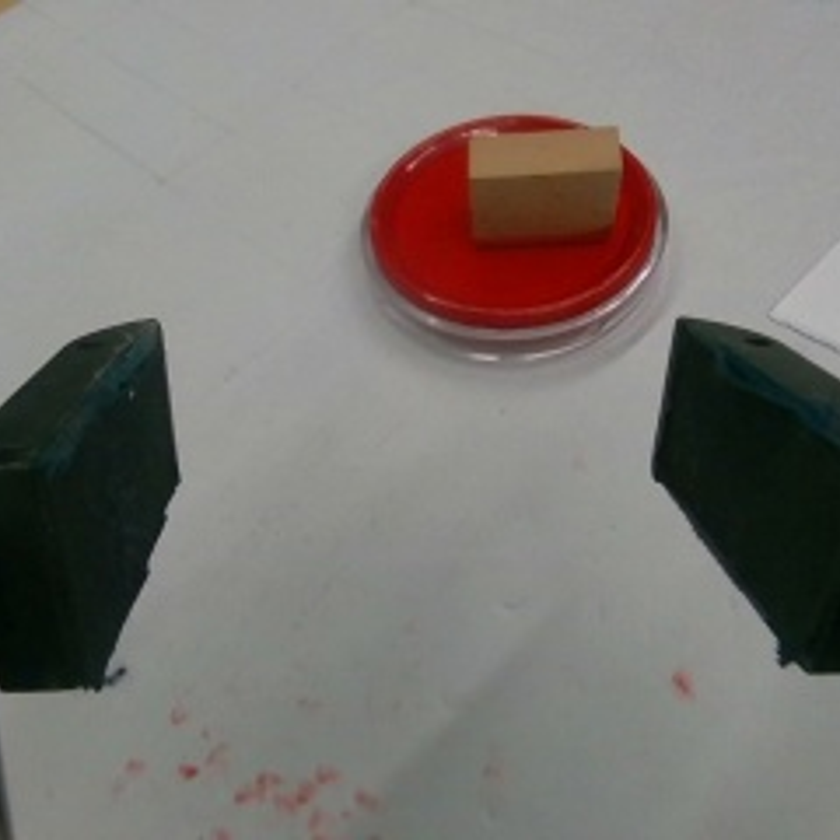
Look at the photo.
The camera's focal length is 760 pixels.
the small tan wooden block distance to camera: 179 mm.
the round red dish distance to camera: 202 mm.
the small tan wooden block measured width: 35 mm.
the round red dish @ (418,243) distance from the small tan wooden block @ (540,180): 37 mm.
